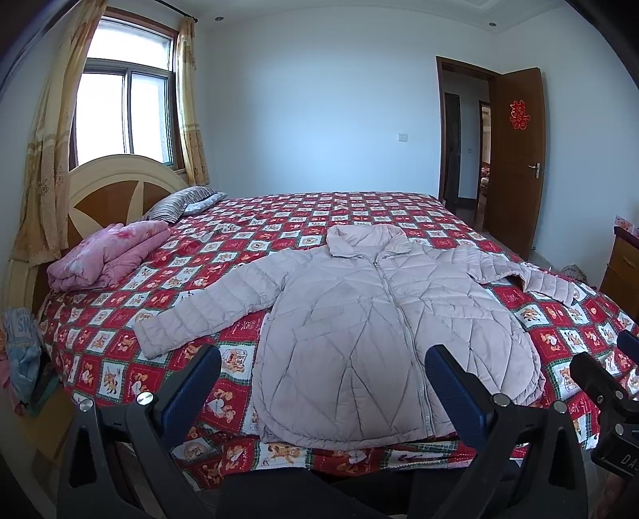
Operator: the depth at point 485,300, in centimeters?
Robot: 45.1
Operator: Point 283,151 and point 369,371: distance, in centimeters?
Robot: 248.4
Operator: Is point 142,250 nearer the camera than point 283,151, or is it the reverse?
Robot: point 142,250
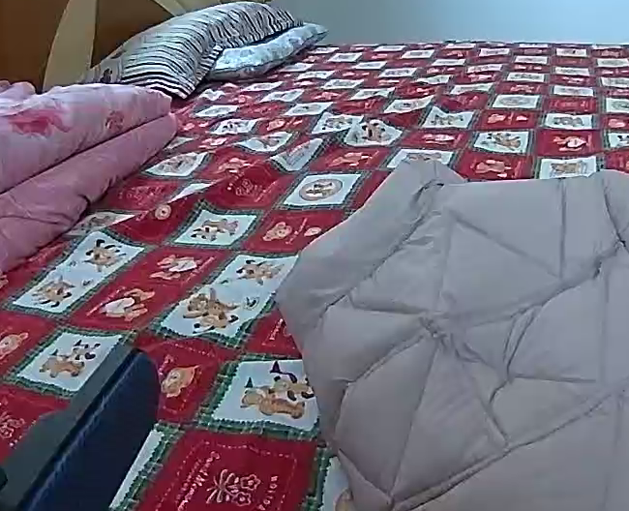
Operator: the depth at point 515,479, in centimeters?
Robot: 21.9
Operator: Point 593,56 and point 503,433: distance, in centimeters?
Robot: 126.9
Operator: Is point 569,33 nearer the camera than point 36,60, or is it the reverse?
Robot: point 36,60
